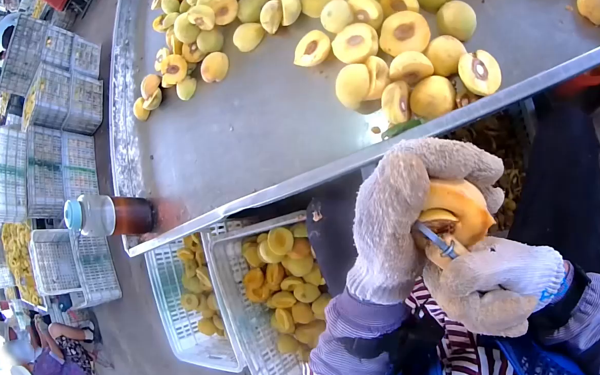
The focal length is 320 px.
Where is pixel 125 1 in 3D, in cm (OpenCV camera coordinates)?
(-72.6, -67.6, 94.2)

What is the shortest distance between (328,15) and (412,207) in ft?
1.354

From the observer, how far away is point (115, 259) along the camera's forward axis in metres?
1.692

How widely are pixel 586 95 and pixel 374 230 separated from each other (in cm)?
73.3

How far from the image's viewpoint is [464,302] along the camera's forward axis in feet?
0.601

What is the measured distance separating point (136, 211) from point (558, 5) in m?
1.002

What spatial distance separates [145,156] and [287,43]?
1.652ft

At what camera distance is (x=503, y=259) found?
0.587 feet

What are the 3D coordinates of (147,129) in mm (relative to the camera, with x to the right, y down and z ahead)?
(-432, -144, 797)

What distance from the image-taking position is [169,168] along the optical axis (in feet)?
2.399

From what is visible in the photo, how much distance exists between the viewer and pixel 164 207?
74.8 centimetres

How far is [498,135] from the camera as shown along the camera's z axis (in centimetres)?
60.6

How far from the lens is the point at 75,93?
5.393ft

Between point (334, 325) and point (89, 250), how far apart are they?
73.40 inches

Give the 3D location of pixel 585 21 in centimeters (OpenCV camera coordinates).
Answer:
(43.3, -24.4, 28.2)

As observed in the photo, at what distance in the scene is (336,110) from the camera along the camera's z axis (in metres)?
0.524

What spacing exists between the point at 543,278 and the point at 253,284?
0.759 m

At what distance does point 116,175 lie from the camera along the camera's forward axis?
0.800 meters
